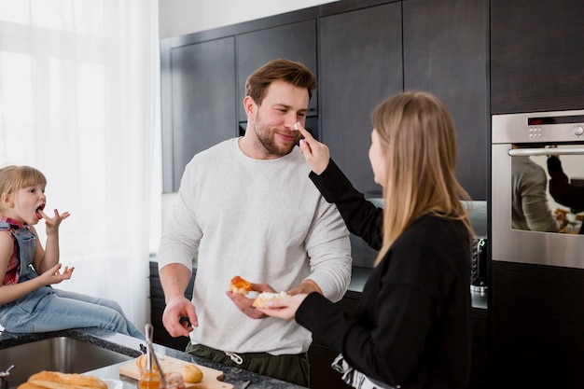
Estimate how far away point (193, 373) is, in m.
1.49
